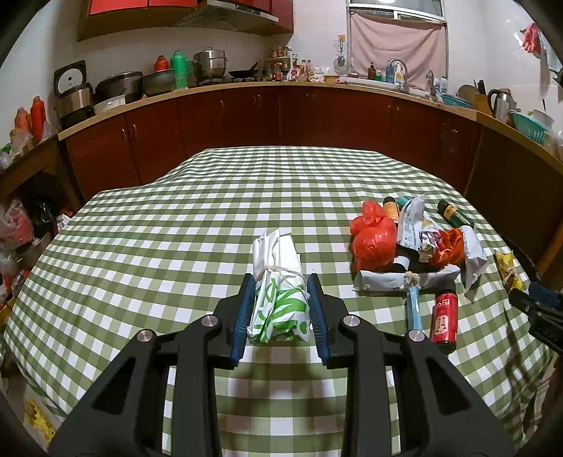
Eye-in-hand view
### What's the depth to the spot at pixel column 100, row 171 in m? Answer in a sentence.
The spot at pixel column 100, row 171 appears at a camera distance of 0.761 m.

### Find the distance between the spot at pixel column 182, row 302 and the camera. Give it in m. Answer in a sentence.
The z-distance from the camera to the spot at pixel column 182, row 302 is 0.171 m.

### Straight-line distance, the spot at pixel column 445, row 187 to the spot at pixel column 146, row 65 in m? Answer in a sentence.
The distance from the spot at pixel column 445, row 187 to the spot at pixel column 146, row 65 is 1.860 m.

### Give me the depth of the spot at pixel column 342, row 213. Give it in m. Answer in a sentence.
In camera coordinates, the spot at pixel column 342, row 213 has a depth of 0.275 m.

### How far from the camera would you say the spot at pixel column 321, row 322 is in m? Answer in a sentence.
The distance between the camera and the spot at pixel column 321, row 322 comes out to 0.080 m.

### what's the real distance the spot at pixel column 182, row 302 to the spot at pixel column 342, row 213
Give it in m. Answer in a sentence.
The Euclidean distance from the spot at pixel column 182, row 302 to the spot at pixel column 342, row 213 measures 0.215 m.

